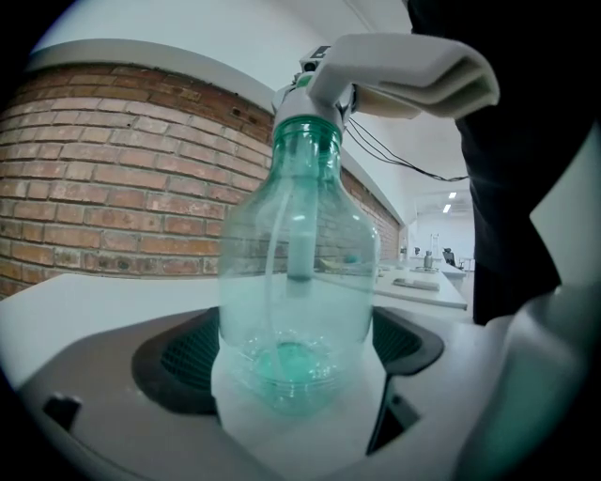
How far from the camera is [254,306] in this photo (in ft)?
0.232

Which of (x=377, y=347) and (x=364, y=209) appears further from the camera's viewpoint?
(x=364, y=209)

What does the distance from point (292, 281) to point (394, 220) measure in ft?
8.932

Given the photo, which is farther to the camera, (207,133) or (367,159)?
(367,159)

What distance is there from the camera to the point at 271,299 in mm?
70

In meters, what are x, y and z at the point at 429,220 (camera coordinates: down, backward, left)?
(-0.611, -3.389, -3.997)

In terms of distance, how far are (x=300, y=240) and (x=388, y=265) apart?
1.143 metres

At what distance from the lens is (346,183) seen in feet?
3.182

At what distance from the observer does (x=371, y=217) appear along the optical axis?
52.35 inches

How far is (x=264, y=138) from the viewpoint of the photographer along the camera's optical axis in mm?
511

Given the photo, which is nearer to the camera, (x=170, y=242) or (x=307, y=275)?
(x=307, y=275)

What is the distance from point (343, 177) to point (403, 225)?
2.379m

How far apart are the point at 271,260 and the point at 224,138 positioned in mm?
555

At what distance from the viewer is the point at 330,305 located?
7.1cm

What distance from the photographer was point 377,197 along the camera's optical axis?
133.0 cm

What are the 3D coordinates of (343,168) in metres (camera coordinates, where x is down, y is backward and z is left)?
(-0.517, -0.933, -0.323)

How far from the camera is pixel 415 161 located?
6.041 feet
